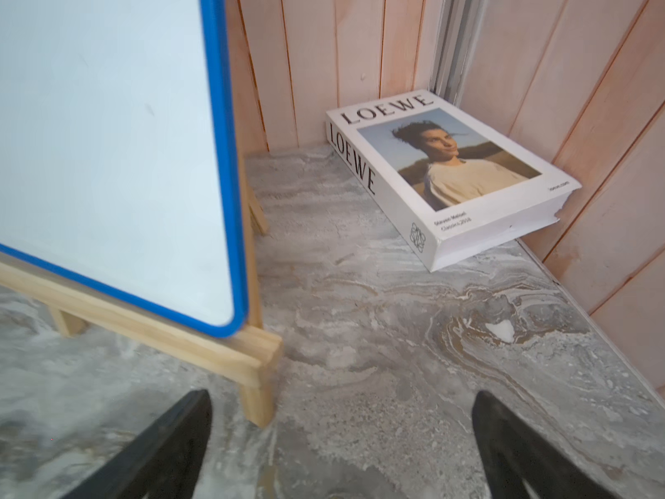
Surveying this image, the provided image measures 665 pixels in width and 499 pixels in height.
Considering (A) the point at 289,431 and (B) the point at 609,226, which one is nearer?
(A) the point at 289,431

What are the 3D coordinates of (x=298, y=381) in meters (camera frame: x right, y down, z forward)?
(-0.025, 0.091, 0.209)

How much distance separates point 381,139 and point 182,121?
290 mm

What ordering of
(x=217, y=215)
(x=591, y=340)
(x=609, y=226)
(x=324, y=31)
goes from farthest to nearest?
(x=324, y=31), (x=609, y=226), (x=591, y=340), (x=217, y=215)

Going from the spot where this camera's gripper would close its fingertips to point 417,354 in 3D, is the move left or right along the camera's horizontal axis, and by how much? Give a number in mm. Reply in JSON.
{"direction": "right", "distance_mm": 63}

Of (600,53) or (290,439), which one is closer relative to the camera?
(290,439)

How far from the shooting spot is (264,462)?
7.06 inches

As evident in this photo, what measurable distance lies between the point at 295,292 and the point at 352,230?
0.09 metres

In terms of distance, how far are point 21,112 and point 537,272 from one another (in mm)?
375

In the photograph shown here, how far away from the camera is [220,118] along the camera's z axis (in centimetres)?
9.3

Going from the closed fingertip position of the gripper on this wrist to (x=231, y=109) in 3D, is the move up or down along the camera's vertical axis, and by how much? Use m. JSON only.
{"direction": "up", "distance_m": 0.093}

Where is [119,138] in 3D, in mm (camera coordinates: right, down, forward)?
(-86, -42, 116)

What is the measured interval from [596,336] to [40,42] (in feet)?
1.23

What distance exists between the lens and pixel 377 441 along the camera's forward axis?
0.596ft

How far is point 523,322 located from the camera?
0.748 ft

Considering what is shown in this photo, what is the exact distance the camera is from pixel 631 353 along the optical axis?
0.762ft

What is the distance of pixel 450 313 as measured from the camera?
236mm

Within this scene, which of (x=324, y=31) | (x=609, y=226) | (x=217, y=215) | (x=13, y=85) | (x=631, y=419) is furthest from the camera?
(x=324, y=31)

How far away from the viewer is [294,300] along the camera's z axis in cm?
25.5

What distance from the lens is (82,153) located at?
0.427ft

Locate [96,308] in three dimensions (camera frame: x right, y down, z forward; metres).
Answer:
(-0.127, 0.030, 0.155)

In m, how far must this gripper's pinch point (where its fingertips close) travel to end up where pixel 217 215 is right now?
0.08

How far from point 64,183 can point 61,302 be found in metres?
0.07

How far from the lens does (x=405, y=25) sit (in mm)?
367

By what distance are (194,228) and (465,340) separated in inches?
8.17

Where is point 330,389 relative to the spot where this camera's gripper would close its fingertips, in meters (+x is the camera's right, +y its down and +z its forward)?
(-0.005, 0.045, 0.108)

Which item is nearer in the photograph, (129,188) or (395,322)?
(129,188)
